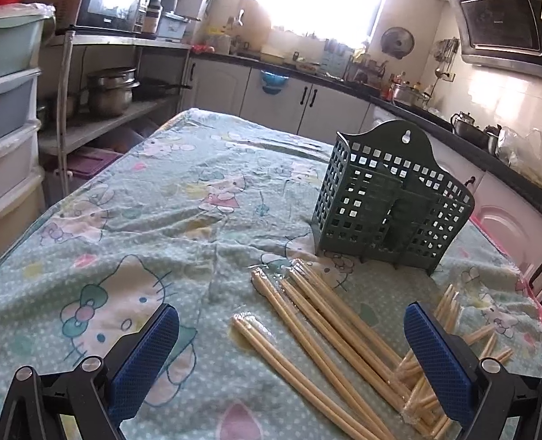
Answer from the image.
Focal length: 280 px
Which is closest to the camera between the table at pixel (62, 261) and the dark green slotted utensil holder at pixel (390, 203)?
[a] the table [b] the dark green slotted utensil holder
[a]
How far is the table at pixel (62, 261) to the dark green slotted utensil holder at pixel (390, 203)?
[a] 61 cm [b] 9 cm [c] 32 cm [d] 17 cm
[c]
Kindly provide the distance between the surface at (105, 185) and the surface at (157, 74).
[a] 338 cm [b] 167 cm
[b]
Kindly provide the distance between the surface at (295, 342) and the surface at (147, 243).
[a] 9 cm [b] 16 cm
[b]
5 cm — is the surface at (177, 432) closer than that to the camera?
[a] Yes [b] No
[b]
